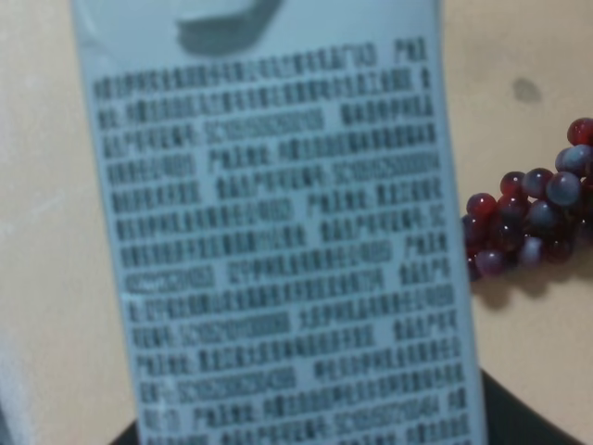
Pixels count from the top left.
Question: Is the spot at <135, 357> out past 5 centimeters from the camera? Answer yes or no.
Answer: Yes

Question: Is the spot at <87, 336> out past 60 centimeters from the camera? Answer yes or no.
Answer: No

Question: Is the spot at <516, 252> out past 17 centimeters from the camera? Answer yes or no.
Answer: Yes

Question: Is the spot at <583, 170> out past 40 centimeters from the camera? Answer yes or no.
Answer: No

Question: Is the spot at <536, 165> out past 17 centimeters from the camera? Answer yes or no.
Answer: Yes

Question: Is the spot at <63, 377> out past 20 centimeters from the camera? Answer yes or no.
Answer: Yes

